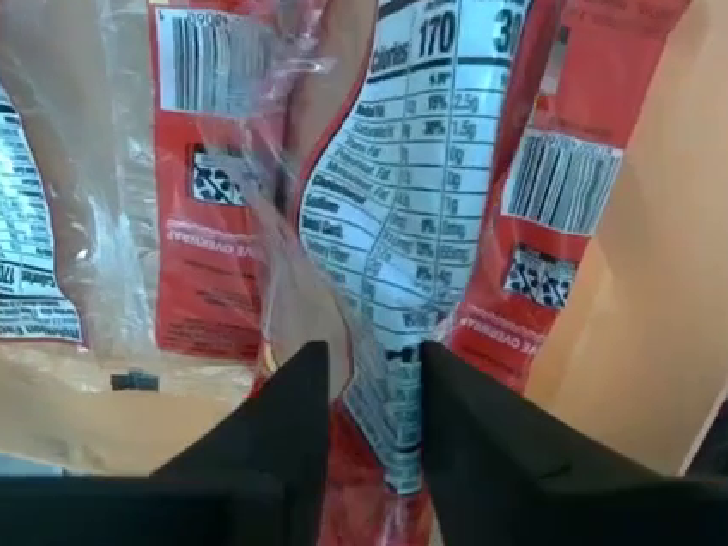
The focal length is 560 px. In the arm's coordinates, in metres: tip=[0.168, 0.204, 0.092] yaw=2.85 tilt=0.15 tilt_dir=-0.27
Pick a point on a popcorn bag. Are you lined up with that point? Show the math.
Popcorn bag: pixel (409, 285)
Spot straight below the gripper: (375, 367)
Gap right in the image ≈ 0.005 m
Gap up in the image ≈ 0.020 m
Image right, in the arm's axes = (cos(yaw), sin(yaw)) = (cos(2.85), sin(2.85)) = (-0.958, 0.287)
Image up, in the arm's axes = (-sin(yaw), cos(yaw)) = (-0.287, -0.958)
Move = gap right × image right + gap up × image up = 0.005 × (-0.958, 0.287) + 0.020 × (-0.287, -0.958) = (-0.011, -0.018) m
Target = tip + move = (0.168, 0.204) + (-0.011, -0.018) = (0.157, 0.186) m
Length of the move = √((-0.011)² + (-0.018)²) = 0.021 m
Lined up (within 0.02 m)? 0.021 ≥ 0.02, so no
